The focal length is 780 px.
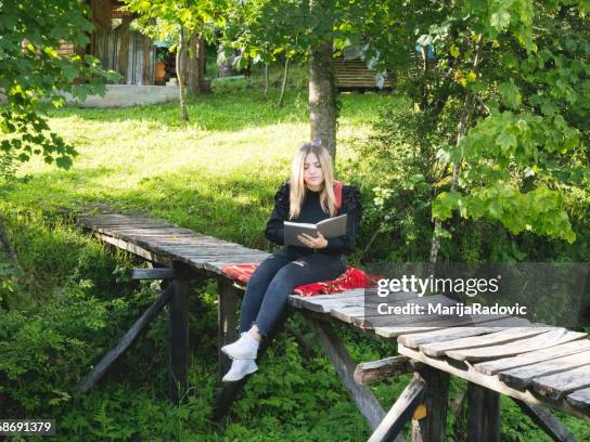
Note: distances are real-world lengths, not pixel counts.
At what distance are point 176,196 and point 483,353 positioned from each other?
282 inches

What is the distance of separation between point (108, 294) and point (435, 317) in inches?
185

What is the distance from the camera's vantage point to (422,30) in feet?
25.9

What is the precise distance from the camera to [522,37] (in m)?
5.27

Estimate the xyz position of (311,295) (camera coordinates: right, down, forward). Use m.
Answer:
(0.11, 0.49, 5.14)

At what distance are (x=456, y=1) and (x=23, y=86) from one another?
13.6 ft

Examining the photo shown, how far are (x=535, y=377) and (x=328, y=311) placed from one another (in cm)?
158

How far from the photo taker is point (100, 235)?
8.52m

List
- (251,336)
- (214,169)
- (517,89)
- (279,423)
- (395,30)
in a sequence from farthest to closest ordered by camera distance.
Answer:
(214,169) > (395,30) > (279,423) > (517,89) > (251,336)

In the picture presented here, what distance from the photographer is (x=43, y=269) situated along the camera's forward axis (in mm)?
8409

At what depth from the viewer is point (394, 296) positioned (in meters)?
5.05

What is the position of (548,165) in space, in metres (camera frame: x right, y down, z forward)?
(2.12, -0.47, 6.51)

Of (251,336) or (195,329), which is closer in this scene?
(251,336)

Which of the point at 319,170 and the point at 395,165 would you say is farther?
the point at 395,165

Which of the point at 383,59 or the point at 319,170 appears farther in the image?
the point at 383,59

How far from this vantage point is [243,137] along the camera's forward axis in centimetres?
1466

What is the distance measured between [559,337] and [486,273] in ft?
18.4

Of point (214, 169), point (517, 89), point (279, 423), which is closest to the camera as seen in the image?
point (517, 89)

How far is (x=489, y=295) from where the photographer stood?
1031 cm

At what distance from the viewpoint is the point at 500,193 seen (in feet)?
18.7

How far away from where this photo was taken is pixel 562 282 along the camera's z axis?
1026cm

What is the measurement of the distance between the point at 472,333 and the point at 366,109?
13429mm

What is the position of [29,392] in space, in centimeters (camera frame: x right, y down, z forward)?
(-230, 149, 678)
